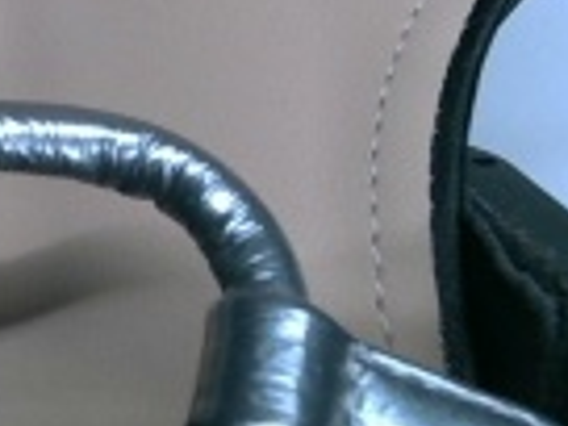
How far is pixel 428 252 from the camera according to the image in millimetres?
87

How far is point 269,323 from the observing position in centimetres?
6.7

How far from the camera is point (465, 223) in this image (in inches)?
3.68

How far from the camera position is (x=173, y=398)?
0.086m

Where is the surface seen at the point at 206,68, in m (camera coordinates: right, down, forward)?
(-0.007, -0.014, 0.085)

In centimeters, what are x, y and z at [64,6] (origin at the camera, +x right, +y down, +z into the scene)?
(-2.1, -2.0, 8.4)

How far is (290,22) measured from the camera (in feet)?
0.283

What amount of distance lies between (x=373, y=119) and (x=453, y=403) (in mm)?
28

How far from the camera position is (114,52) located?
0.084 metres

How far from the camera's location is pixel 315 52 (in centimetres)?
8.6

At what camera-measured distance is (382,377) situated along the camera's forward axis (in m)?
0.069

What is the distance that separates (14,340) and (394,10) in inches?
1.86

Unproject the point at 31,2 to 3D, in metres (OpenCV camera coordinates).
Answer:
(-0.024, -0.020, 0.084)

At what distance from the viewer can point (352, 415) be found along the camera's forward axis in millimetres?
67
